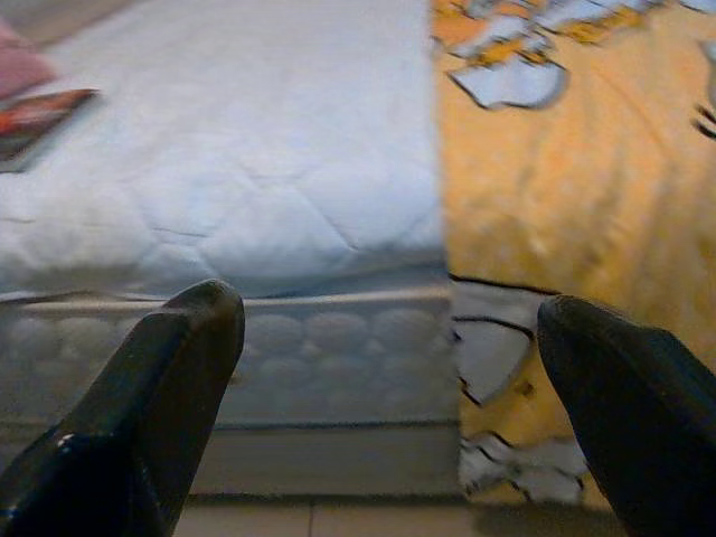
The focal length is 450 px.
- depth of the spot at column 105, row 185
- The spot at column 105, row 185 sits about 496mm away.
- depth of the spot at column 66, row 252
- The spot at column 66, row 252 sits about 460mm away.
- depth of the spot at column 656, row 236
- The spot at column 656, row 236 sits about 397mm away.
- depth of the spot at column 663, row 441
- The spot at column 663, row 441 sits about 65mm away.
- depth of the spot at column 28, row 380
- The spot at column 28, row 380 sits about 561mm away.
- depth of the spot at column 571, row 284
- The spot at column 571, row 284 sits about 406mm away.
